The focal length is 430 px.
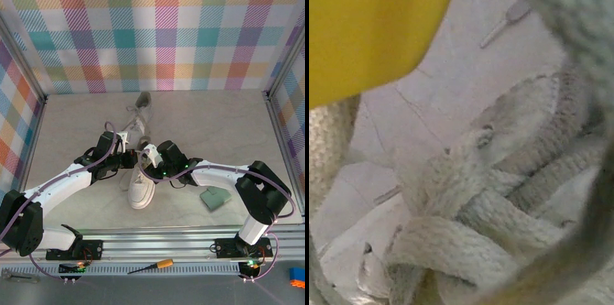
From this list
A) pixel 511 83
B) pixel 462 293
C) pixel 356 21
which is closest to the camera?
pixel 356 21

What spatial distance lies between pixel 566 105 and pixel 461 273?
0.117 ft

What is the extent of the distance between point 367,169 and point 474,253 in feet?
0.456

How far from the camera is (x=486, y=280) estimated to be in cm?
7.0

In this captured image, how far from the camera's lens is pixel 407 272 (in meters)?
0.081

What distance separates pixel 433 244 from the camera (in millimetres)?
72

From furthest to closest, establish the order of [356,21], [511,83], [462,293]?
1. [511,83]
2. [462,293]
3. [356,21]

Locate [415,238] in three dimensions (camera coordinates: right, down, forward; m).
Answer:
(-0.008, 0.015, 0.074)

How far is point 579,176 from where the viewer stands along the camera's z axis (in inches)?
2.99

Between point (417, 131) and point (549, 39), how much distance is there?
77mm

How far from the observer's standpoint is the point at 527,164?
7.9cm

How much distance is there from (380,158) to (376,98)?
0.034 metres

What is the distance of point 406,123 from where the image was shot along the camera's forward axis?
0.209 meters

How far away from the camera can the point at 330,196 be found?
0.654ft

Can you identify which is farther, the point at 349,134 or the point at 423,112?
the point at 423,112

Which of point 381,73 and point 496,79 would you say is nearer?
point 381,73

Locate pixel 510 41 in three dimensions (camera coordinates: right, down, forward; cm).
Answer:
(2.3, -5.4, 21.8)

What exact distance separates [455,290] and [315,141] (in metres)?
0.034

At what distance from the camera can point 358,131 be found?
0.696 feet

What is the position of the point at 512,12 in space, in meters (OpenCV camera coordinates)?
(0.025, -0.069, 0.225)

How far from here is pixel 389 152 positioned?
0.203m

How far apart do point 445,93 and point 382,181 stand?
5.3cm

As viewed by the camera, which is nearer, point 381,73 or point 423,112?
point 381,73
